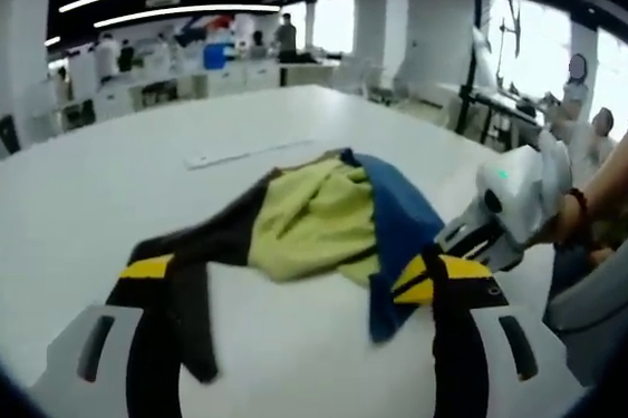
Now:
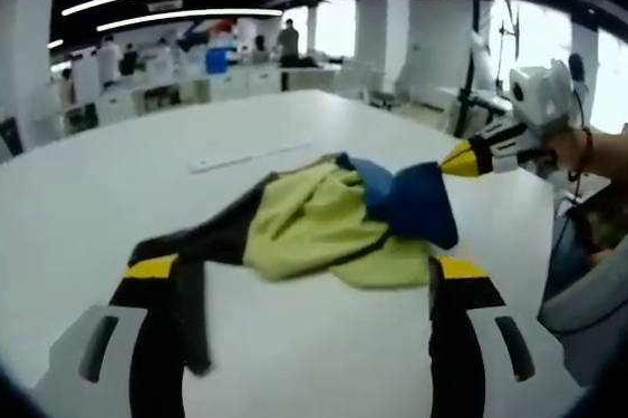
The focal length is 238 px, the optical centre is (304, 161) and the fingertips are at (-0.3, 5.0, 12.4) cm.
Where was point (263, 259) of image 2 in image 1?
[269, 259]
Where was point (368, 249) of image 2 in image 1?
[377, 248]
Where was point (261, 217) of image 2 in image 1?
[265, 216]
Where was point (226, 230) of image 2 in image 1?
[229, 229]
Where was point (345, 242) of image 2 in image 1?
[353, 241]
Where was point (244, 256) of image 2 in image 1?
[249, 257]
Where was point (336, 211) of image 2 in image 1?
[343, 208]
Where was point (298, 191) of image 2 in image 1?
[303, 188]
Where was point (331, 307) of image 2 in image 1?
[338, 308]
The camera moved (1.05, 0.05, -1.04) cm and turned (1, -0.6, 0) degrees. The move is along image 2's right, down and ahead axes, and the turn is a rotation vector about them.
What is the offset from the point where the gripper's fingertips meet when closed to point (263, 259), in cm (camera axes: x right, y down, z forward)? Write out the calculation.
Same point in image 1: (269, 259)
Lens distortion: small
Without the rotation = (269, 259) rotated by (-1, 0.6, 0) degrees = (271, 264)
Shift in x = 271 - 263 = 8 px, too small to triangulate
Estimated depth ~ 25.5 cm
Right of the camera ~ -4.7 cm
Down from the camera ~ 11.3 cm
From the fingertips = (right, down, depth) - fingertips = (-4.7, 11.3, 25.5) - (-0.3, 5.0, 12.4) = (-4.4, 6.3, 13.1) cm
Would the fingertips close on that exact spot? no
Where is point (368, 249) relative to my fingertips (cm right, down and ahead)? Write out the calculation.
Same point in image 1: (377, 248)
Lens distortion: small
Without the rotation = (377, 248) rotated by (-1, 0.6, 0) degrees = (380, 253)
Shift in x = 380 - 368 = 12 px
Pixels from centre = 380 - 304 = 76 px
Depth = (focal length * move right - pixels from centre * move ahead) / shift = (238 * 1.05 - 76 * (-1.04)) / 12 = (249.9 - (-79.04)) / 12 = 328.94 / 12 = 27.4 cm
Right of the camera ~ 8.0 cm
Down from the camera ~ 11.0 cm
From the fingertips = (right, down, depth) - fingertips = (8.0, 11.0, 27.4) - (-0.3, 5.0, 12.4) = (8.3, 6.0, 15.0) cm
Would the fingertips close on that exact spot? no
